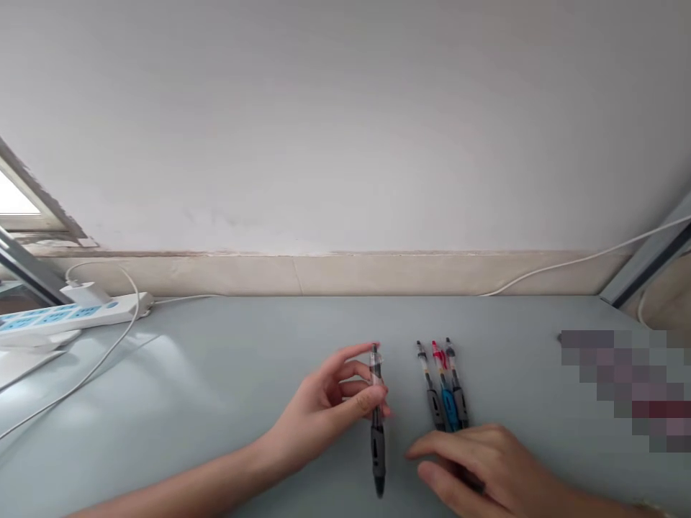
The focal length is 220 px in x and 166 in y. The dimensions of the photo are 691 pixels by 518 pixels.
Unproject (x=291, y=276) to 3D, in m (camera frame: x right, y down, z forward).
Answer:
(-0.107, 0.048, 0.478)

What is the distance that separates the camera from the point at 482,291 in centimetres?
44.2

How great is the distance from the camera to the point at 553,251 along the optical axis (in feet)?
1.254

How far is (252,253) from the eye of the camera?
45.8 centimetres

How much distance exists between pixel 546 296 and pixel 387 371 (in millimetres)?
402

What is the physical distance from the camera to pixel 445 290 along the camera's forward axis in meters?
0.455

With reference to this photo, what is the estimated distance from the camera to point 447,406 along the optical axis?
0.803ft

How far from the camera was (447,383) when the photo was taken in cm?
27.1

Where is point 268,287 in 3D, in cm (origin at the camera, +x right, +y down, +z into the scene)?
(-16.0, 7.9, 49.8)

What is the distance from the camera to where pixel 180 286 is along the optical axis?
20.51 inches

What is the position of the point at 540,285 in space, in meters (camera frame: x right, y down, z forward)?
(0.402, 0.070, 0.422)

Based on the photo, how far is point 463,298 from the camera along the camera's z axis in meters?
0.452

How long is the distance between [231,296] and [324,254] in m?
0.254

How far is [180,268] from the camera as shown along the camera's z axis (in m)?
0.492
